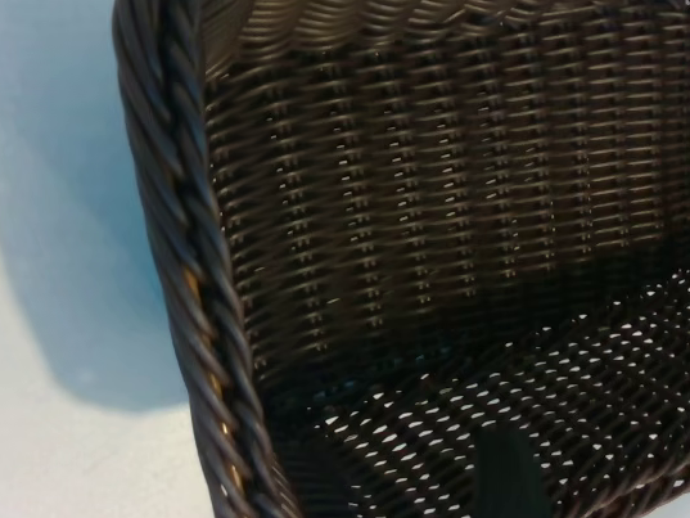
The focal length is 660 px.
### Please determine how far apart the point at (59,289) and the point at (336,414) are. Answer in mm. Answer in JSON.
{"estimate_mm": 69}

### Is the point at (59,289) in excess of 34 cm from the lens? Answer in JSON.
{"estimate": false}

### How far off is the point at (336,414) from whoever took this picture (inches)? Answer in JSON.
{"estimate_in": 6.4}

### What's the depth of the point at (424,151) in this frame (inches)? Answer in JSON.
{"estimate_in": 6.4}

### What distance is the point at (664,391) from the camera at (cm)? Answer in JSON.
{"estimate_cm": 16.2}

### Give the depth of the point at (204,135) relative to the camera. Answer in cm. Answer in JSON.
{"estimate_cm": 9.8}

